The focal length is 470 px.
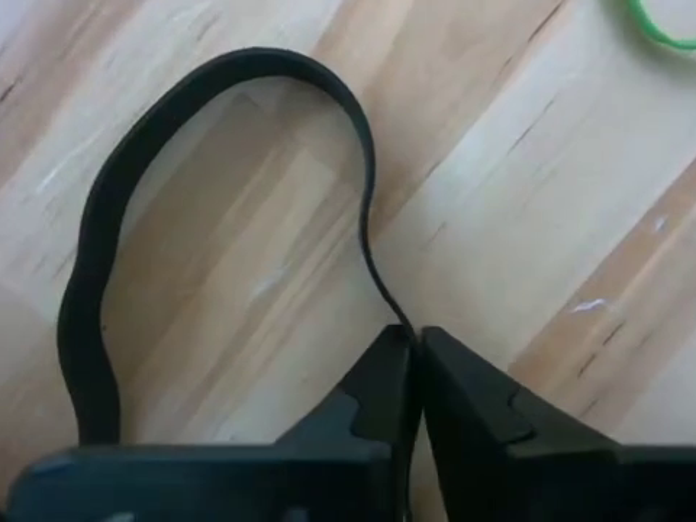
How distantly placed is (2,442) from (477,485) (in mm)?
112

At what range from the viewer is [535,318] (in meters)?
0.105

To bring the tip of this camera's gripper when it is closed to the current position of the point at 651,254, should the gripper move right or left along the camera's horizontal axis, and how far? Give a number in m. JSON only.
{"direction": "right", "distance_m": 0.053}

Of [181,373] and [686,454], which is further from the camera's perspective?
[181,373]

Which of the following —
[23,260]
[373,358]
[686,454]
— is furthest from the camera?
[23,260]

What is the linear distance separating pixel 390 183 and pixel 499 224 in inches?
1.01

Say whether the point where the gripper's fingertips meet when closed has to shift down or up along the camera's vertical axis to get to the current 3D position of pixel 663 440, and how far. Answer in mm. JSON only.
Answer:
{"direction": "down", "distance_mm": 23}

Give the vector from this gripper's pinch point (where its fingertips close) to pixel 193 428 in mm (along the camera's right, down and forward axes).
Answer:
(-52, 19, 2)

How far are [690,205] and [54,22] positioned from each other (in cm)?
14.2

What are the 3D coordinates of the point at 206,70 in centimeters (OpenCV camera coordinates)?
(-2.8, -3.8, 9.6)

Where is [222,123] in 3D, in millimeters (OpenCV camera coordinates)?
(-26, -29, 101)

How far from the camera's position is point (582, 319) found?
104 millimetres

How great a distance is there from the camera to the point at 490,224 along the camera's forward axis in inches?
4.03

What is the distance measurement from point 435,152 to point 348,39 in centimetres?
3.0

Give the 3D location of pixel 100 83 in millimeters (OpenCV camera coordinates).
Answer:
(-52, -38, 102)

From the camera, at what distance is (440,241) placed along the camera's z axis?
0.103 m

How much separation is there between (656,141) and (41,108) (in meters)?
0.133

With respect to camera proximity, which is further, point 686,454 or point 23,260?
point 23,260

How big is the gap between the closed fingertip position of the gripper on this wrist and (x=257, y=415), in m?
0.040

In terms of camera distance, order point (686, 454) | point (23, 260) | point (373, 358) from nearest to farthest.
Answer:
point (686, 454) < point (373, 358) < point (23, 260)

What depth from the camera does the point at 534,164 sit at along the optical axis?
0.329 ft

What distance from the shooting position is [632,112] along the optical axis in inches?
3.86

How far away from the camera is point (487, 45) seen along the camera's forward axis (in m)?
0.098

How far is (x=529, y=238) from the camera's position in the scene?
0.336 ft

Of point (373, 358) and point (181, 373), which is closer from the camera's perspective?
point (373, 358)

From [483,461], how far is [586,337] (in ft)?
0.191

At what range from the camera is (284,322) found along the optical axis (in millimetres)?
107
